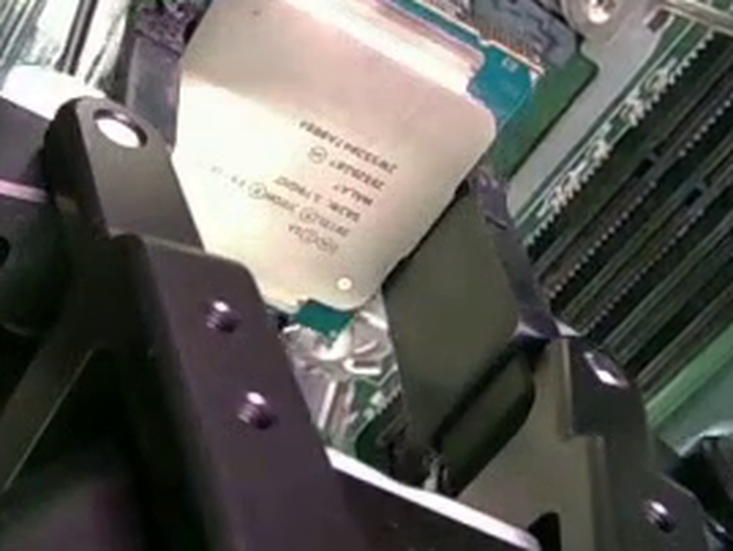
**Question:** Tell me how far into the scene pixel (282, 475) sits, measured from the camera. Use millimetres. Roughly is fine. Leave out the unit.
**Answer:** 74

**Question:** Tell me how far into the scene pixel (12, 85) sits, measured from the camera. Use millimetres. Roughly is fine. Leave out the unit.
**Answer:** 118

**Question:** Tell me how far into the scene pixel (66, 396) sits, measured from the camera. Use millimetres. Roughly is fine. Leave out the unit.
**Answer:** 89

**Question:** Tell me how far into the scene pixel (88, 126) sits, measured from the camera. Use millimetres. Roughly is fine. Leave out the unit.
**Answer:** 107

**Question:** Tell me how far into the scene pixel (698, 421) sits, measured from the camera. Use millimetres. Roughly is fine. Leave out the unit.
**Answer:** 205

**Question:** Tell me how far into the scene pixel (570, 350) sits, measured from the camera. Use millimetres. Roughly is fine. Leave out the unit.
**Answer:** 125

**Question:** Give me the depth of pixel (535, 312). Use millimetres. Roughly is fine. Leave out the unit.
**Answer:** 134

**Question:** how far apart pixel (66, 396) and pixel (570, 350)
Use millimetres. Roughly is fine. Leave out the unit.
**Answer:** 60

